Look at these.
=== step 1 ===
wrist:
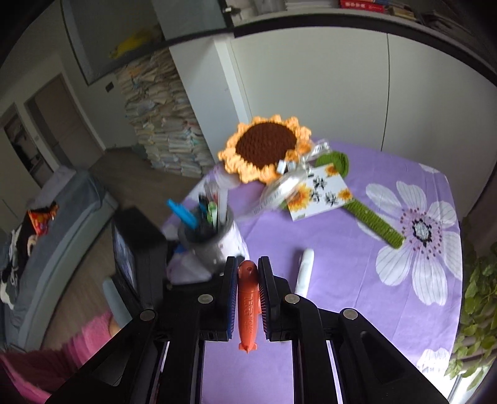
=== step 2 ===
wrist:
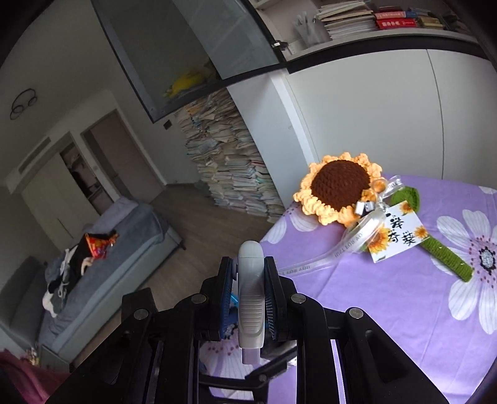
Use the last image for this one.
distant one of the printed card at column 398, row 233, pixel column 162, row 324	The printed card at column 398, row 233
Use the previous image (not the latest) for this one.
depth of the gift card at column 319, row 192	12in
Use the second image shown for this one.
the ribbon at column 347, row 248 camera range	11in
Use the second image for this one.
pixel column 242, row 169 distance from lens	48in
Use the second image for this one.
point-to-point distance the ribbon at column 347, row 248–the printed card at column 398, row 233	4in
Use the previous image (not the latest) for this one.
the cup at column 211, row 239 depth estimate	8in
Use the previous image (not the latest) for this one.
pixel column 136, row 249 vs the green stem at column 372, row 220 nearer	Pixel column 136, row 249
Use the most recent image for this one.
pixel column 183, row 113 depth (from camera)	47in
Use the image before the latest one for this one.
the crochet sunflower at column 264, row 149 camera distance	14in
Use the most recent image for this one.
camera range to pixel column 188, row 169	103in
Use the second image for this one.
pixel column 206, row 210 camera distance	77in
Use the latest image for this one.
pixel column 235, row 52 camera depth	17in
